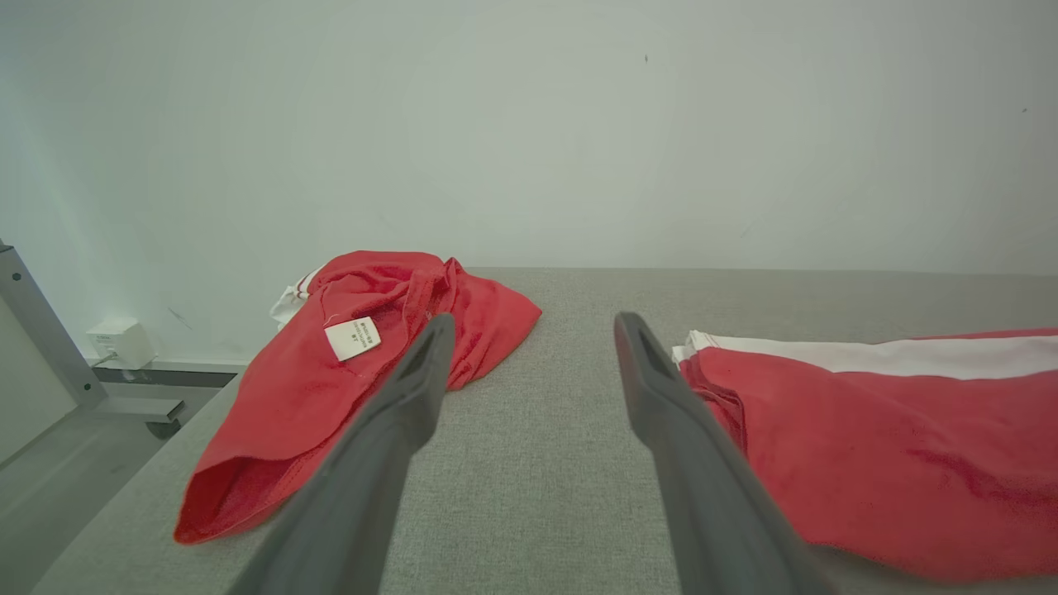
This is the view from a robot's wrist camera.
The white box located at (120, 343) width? About 10.4 cm, judging by the image.
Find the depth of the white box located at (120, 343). The white box located at (120, 343) sits about 76.1 cm away.
